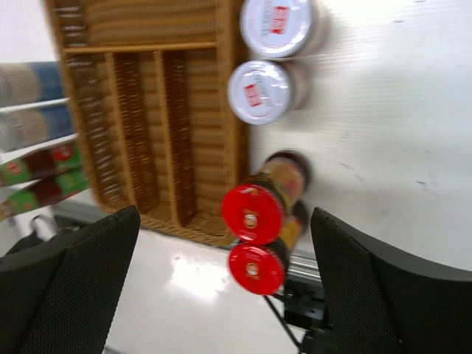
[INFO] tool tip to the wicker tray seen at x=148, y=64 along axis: 32.2 centimetres
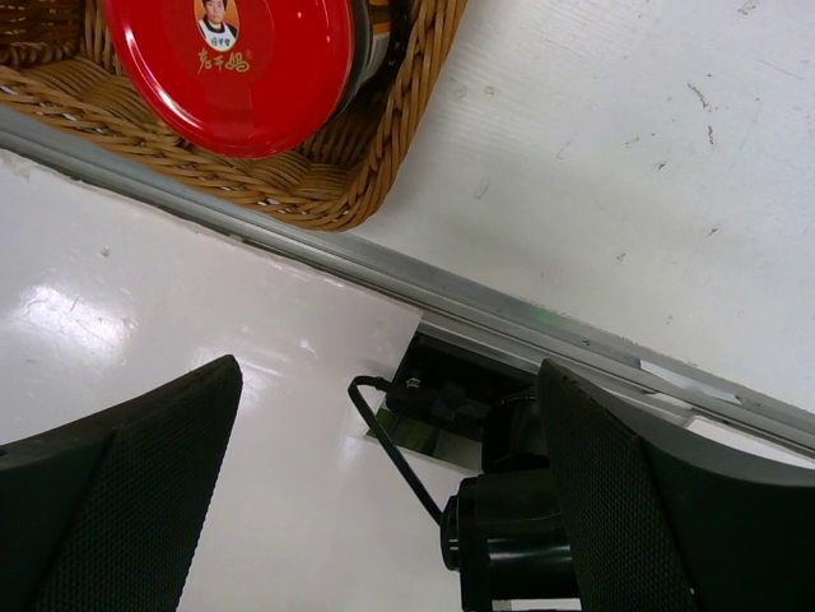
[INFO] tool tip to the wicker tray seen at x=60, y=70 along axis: 16.7 centimetres
